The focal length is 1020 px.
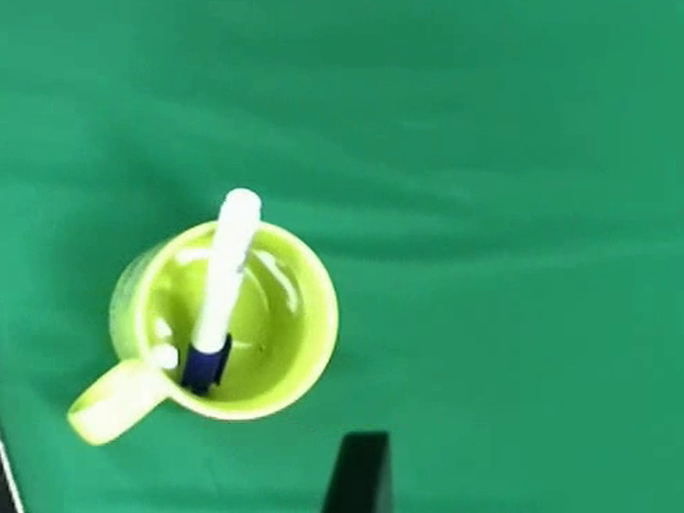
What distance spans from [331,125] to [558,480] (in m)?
0.250

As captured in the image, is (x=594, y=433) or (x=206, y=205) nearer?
(x=206, y=205)

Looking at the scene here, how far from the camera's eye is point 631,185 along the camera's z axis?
24.94 inches

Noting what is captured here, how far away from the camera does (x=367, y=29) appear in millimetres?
577

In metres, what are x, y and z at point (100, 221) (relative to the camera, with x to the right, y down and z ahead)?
(-0.116, -0.016, 0.524)

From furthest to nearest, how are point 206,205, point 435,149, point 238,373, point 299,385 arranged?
point 435,149, point 206,205, point 238,373, point 299,385

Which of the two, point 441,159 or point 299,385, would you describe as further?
point 441,159

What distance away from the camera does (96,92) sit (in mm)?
528

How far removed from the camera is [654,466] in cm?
63.0

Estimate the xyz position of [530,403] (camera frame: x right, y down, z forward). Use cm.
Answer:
(11.3, 8.9, 60.1)

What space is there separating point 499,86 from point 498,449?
0.703ft

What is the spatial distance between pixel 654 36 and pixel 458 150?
16.2 cm

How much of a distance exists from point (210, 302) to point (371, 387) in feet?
0.438

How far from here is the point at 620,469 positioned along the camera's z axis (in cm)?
62.0

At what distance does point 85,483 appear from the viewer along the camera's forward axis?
1.689 feet

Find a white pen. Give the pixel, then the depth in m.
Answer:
[228,269], 0.451 m

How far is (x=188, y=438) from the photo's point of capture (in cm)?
53.2

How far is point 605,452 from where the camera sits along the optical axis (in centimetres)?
61.8
